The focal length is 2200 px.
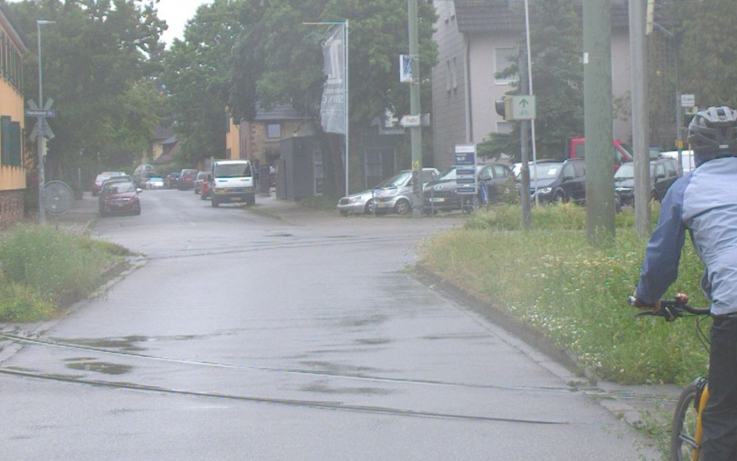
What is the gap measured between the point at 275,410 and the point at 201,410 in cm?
45

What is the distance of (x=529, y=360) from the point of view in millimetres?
16681

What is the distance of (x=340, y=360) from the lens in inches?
677

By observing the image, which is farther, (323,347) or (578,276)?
(578,276)

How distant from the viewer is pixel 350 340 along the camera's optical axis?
63.9 feet

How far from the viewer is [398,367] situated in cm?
1658

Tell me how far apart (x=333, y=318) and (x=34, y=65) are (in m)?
54.0

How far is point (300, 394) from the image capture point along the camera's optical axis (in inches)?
571

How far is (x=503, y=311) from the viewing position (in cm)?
2190

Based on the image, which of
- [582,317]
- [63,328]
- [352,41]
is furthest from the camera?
[352,41]

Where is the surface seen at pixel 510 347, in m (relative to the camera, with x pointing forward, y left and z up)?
(18.13, -1.17, -0.95)

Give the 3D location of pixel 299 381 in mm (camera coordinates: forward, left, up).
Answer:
(15487, 483, -1055)

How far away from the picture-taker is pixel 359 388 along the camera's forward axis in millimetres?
14899

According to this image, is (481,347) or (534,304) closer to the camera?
(481,347)

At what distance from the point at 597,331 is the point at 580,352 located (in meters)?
0.59

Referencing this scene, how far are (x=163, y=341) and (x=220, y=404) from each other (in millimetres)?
5678

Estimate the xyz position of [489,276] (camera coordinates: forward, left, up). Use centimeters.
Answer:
(2674, -147, -56)

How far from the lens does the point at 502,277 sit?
23505mm

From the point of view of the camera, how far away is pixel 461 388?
14.8m

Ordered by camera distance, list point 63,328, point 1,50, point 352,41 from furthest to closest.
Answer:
point 352,41 > point 1,50 > point 63,328

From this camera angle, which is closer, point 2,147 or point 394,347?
point 394,347

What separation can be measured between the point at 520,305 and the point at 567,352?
4375 millimetres

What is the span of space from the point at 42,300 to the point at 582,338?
26.5 ft
